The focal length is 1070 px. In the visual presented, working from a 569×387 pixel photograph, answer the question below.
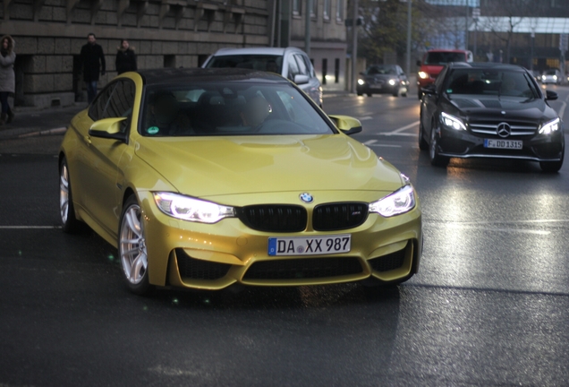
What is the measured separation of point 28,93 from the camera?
25719mm

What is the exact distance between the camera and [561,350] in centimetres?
530

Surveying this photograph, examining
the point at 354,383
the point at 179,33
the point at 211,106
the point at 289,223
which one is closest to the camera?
the point at 354,383

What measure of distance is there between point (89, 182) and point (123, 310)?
1.93m

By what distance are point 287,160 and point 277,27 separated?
40718 mm

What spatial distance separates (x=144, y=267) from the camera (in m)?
6.18

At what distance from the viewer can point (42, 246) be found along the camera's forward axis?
793cm

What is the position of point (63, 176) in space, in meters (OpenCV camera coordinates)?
(-1.81, -0.14, 8.73)

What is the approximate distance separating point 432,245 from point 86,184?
2687 mm

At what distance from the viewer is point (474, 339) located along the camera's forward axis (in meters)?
5.48

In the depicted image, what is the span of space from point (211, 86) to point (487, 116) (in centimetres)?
743

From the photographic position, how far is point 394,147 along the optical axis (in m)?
17.9

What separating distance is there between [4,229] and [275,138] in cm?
278

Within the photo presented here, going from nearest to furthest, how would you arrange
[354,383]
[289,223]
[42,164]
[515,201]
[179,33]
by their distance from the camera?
[354,383] < [289,223] < [515,201] < [42,164] < [179,33]

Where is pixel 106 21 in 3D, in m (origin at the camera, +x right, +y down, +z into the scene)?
(-4.96, -4.78, 29.69)

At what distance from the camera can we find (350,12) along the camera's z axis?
74.4 metres

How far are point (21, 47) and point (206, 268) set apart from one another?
2023cm

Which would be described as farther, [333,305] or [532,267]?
[532,267]

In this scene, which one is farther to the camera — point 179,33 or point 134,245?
point 179,33

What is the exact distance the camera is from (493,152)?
1421cm

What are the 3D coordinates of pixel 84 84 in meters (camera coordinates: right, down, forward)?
(-5.47, -2.97, 29.25)

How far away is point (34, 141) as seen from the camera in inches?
714
